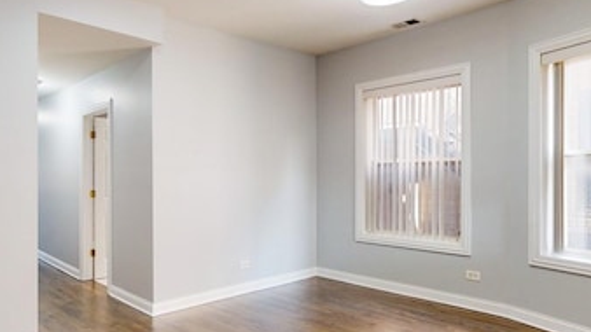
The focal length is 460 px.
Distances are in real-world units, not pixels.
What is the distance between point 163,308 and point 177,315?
6.1 inches

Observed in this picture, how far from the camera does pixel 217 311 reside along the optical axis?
4094mm

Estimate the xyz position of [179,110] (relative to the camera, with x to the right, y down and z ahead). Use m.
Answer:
(-1.13, -0.52, 4.25)

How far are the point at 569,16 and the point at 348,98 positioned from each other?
2258 millimetres

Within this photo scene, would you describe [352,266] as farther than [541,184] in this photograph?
Yes

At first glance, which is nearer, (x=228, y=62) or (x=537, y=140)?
(x=537, y=140)

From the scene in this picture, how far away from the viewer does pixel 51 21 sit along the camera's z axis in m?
3.29

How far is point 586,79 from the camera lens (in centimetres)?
383

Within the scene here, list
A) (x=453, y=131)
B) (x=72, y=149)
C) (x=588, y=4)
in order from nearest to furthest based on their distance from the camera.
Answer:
(x=588, y=4) < (x=453, y=131) < (x=72, y=149)

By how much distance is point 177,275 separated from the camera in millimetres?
4170

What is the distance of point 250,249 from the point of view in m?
4.88

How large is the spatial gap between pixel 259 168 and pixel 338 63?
1623 mm

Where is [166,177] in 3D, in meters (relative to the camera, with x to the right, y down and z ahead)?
(-1.21, 0.11, 4.12)

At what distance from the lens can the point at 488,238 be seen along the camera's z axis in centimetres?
432

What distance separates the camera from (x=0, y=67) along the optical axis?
9.60 ft

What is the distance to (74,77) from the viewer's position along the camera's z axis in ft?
16.9

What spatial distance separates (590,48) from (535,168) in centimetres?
96

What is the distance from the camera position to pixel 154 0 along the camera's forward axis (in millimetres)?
3792

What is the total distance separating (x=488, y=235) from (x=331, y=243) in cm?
185

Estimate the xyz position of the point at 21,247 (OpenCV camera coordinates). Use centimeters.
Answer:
(-193, 57, 299)

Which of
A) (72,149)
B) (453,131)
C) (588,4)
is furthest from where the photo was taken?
(72,149)

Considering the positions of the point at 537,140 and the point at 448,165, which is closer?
the point at 537,140

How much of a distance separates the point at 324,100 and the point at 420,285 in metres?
2.41
